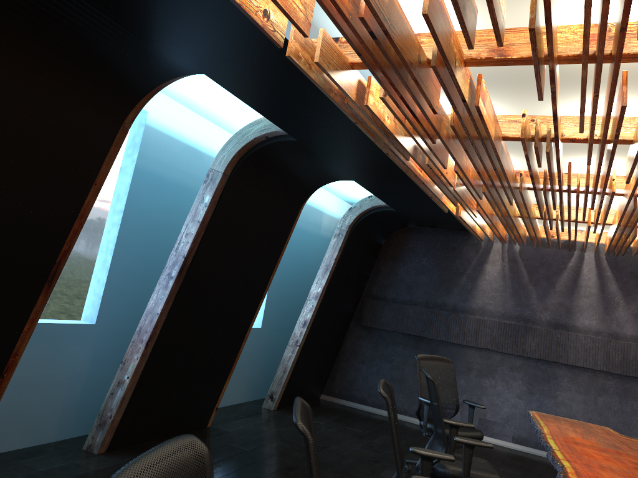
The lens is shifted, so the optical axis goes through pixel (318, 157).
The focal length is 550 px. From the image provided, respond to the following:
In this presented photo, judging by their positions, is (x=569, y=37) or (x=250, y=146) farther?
(x=250, y=146)

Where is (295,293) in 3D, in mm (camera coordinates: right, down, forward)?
(-405, 2306, 9231)

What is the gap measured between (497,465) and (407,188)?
3691 mm

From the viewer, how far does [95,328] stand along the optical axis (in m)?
5.39

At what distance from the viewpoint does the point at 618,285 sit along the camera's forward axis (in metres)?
7.90

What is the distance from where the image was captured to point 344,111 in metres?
3.72

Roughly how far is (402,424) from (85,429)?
480cm

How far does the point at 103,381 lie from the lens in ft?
18.1

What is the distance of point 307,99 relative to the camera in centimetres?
395

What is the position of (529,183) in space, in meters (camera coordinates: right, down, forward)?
(2.17, 0.28, 5.63)

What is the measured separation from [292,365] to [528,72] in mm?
5552

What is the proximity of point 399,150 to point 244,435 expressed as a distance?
4.01 meters

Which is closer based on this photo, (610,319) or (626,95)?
(626,95)

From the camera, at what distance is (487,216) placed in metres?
6.59

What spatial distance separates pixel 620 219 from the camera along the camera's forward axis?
5.51 meters

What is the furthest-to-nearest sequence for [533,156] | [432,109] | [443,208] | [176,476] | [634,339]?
[634,339], [443,208], [533,156], [432,109], [176,476]

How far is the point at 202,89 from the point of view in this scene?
226 inches

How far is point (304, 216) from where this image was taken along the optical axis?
9.42 m

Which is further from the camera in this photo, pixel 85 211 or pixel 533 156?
pixel 533 156

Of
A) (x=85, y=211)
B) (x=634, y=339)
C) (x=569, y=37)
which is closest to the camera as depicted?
(x=569, y=37)

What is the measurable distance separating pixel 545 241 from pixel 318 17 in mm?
6246

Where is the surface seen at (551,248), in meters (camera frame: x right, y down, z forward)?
(3.57, 1.40, 8.41)

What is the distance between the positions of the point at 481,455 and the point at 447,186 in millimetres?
4086
